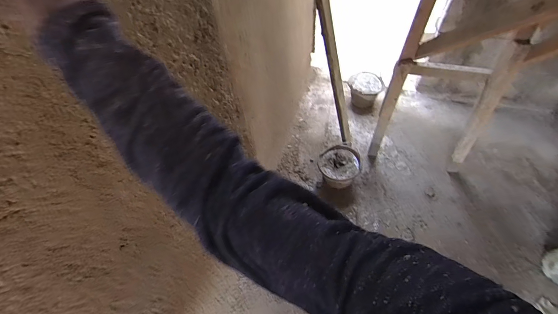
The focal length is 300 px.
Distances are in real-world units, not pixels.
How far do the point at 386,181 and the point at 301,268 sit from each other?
157.7 centimetres

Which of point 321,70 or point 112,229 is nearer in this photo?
point 112,229

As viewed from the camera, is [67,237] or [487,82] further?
[487,82]

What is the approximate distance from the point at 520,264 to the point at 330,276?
1.624 meters

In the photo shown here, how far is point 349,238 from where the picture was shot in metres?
0.245

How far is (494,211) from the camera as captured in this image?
1554mm

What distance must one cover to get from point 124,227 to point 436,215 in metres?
1.460

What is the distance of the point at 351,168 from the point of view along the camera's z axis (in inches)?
63.99

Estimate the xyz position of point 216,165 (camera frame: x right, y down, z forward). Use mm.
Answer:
(-59, 8, 282)

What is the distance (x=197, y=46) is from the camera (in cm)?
74.5

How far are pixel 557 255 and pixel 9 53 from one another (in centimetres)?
180.8

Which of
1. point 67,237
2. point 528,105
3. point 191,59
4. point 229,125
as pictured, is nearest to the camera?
point 67,237

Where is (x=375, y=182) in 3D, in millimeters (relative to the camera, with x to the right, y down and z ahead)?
(545, 143, 1695)

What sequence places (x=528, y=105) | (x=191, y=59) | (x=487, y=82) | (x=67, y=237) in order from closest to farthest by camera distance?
(x=67, y=237), (x=191, y=59), (x=487, y=82), (x=528, y=105)

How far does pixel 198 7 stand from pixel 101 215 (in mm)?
509

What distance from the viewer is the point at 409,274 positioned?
0.672 feet

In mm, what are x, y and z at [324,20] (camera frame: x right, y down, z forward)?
(174, -525, 1159)

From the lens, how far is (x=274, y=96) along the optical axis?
5.046 ft

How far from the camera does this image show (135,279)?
684 mm

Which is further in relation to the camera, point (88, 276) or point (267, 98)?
point (267, 98)

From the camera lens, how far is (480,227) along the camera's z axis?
1.502 m

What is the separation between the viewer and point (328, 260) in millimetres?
228

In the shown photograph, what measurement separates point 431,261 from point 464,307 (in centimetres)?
3.8
